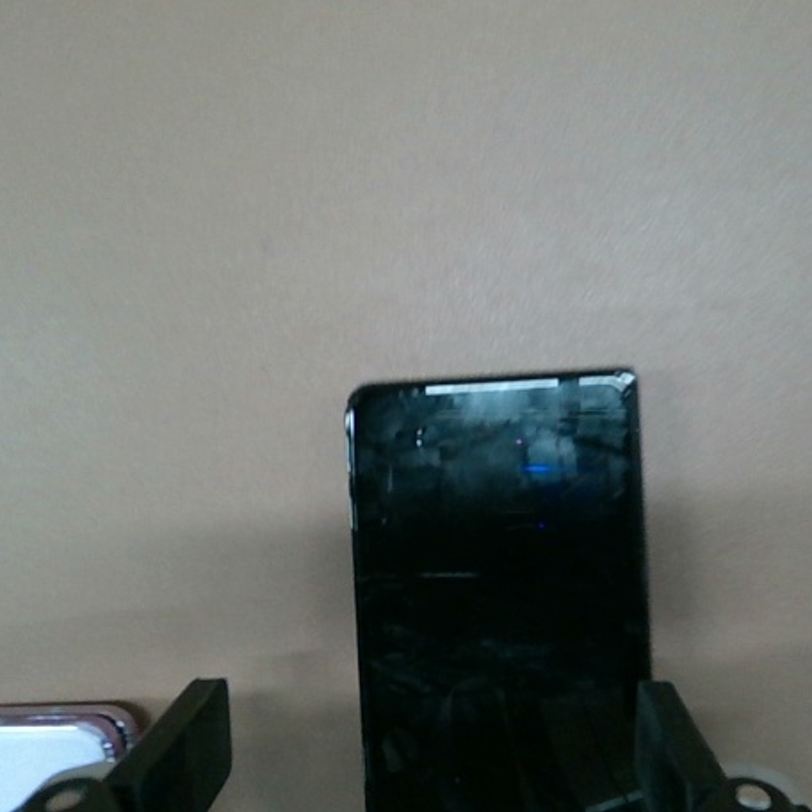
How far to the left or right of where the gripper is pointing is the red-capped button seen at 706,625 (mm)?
I don't see the red-capped button anywhere in the frame.
